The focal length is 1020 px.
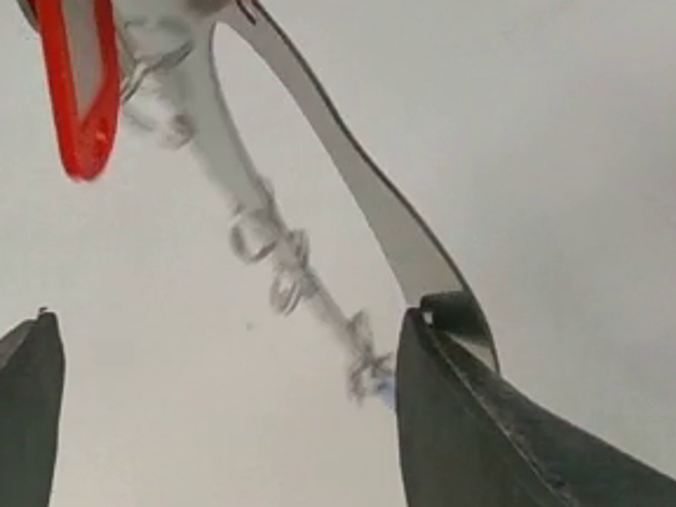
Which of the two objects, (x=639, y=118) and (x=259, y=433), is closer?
(x=259, y=433)

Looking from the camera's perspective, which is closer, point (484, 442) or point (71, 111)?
point (484, 442)

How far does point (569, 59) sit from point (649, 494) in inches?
19.67

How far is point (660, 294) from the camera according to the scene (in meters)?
0.484

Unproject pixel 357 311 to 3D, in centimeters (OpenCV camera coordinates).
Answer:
(0.8, 2.7, 48.6)

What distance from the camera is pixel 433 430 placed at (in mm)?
126

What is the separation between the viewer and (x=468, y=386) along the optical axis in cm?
11.9

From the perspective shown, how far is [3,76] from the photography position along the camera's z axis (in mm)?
579

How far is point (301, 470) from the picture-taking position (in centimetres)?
44.2

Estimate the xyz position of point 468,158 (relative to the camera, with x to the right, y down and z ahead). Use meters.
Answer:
(0.066, -0.049, 0.532)

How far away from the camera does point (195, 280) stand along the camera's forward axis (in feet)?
1.632

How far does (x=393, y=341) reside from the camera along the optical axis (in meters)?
0.476

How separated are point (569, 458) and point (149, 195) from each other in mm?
447

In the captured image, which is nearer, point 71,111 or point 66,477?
point 71,111

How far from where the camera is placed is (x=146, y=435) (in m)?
0.453

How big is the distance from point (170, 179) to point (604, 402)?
0.242 metres

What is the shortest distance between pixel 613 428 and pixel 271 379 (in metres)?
0.151

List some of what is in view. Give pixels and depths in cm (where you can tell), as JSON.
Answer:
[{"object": "keyring", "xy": [369, 177]}, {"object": "red-headed key", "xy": [73, 17], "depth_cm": 13.1}]
